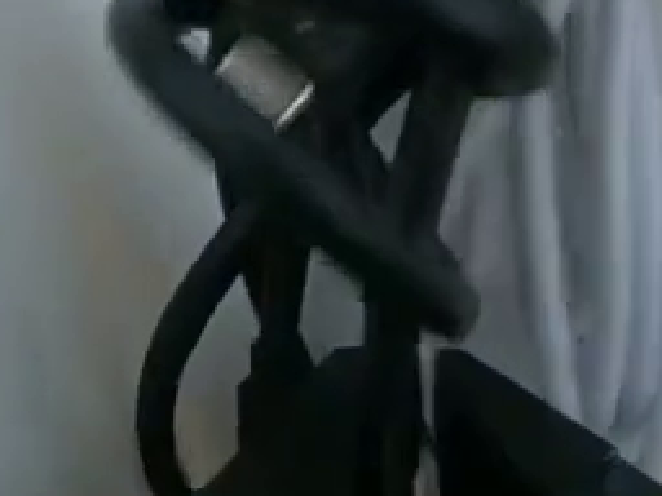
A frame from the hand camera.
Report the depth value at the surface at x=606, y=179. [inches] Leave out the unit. 4.7
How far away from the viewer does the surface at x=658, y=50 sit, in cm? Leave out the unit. 13.7
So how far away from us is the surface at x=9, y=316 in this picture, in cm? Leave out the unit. 14.2
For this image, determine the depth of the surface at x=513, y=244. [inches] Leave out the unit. 4.8
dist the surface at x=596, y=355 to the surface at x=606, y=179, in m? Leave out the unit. 0.026
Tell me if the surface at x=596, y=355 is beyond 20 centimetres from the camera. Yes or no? No.
